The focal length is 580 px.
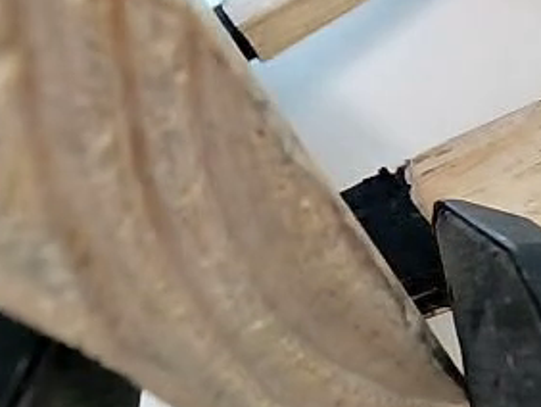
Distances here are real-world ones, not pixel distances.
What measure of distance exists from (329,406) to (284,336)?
1.4 centimetres

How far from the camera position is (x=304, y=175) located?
0.214ft

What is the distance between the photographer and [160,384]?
0.213ft

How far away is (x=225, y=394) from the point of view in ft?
0.218

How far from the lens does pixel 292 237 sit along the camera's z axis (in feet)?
0.215

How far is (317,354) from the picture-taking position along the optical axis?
6.9cm

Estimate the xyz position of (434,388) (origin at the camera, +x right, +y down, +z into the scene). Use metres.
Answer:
(0.023, 0.026, 0.082)

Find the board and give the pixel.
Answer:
(47, 104)

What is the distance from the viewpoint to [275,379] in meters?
0.068

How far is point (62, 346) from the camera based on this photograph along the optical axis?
0.207ft

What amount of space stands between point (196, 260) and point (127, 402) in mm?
26

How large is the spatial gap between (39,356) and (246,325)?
0.072 ft

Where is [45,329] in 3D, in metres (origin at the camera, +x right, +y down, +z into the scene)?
(-0.023, 0.013, 0.061)

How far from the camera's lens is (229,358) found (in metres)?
0.065
